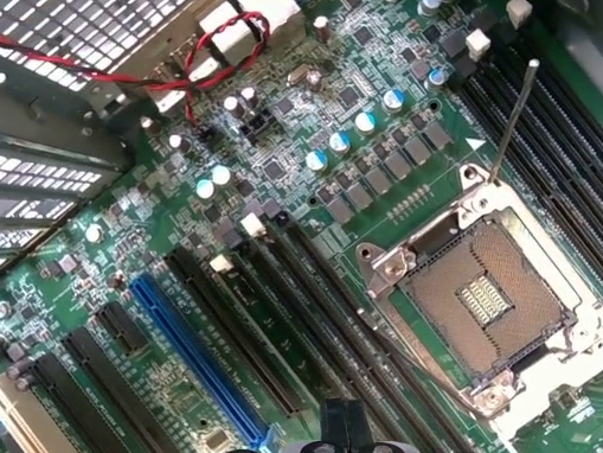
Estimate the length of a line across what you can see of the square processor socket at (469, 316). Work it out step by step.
Real size ≈ 7.8 cm
Edges: (417, 355), (563, 247)
Size in pixels = sqrt((563 - 417)^2 + (355 - 247)^2) = 182 px
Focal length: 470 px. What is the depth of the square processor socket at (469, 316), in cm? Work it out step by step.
Distance from the camera = focal length * real size / size in pixels = 470 * 7.8 / 182 = 20.1 cm
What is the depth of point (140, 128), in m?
0.21
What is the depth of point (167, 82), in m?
0.19
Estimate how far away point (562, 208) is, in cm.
19.5
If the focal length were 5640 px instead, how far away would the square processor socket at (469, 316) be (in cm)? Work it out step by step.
Distance from the camera = focal length * real size / size in pixels = 5640 * 7.8 / 182 = 241.7 cm
